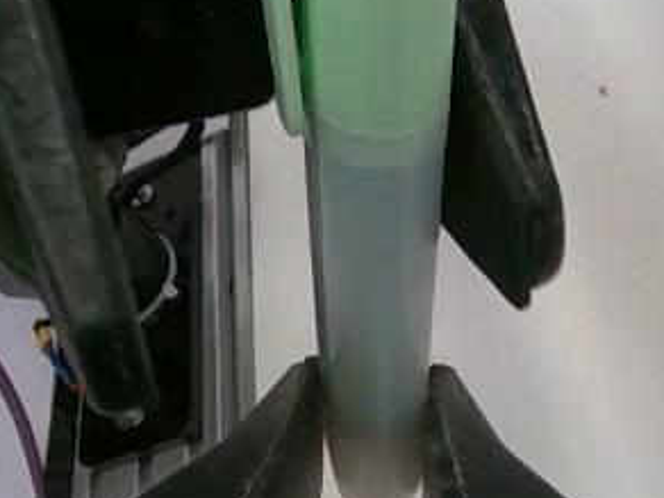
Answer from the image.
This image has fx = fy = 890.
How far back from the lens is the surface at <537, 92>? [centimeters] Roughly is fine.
Approximately 48 centimeters.
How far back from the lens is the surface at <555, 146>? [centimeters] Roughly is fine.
Approximately 45 centimeters.
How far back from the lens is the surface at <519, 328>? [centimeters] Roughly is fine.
Approximately 40 centimeters.
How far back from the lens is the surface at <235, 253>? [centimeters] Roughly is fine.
Approximately 51 centimeters.
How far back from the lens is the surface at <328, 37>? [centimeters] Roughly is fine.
Approximately 9 centimeters.
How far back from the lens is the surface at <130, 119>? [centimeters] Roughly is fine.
Approximately 16 centimeters.
